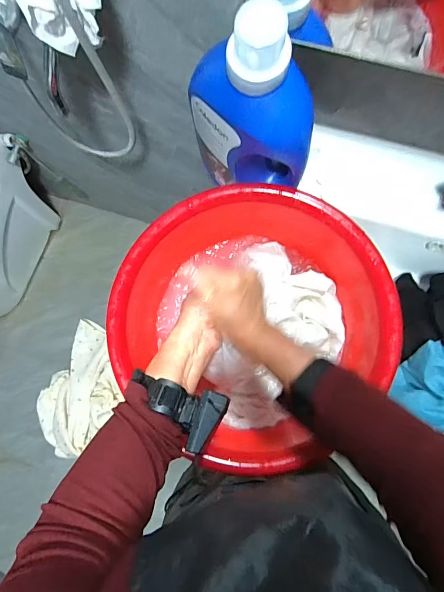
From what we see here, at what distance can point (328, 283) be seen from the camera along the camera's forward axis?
549 millimetres

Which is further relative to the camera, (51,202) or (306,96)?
(51,202)

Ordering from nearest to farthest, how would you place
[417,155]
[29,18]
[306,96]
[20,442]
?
[306,96]
[29,18]
[417,155]
[20,442]

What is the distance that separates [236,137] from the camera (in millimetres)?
430

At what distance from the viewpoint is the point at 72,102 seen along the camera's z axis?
795mm

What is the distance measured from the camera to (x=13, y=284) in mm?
1332

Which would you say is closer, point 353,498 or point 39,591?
point 39,591

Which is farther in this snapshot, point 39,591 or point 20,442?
point 20,442

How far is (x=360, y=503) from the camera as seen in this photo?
12.17 inches

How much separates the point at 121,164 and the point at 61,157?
27.5 cm

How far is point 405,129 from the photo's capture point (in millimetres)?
597

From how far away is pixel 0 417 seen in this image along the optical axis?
139.2cm

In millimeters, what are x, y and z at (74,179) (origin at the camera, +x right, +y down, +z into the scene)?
(-521, -406, 1237)

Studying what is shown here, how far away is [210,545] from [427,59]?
0.78 m

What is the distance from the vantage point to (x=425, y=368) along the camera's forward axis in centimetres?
56.9

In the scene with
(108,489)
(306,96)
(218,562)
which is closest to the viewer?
(218,562)

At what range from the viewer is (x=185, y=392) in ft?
1.29

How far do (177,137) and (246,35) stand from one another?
528mm

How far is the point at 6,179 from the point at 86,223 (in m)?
0.37

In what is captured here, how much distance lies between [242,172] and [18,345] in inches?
52.32

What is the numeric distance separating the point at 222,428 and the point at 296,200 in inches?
13.46

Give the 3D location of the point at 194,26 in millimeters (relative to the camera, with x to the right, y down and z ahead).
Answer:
(-41, -385, 528)

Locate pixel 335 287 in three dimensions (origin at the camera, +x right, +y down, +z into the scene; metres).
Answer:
(0.175, -0.011, 0.564)
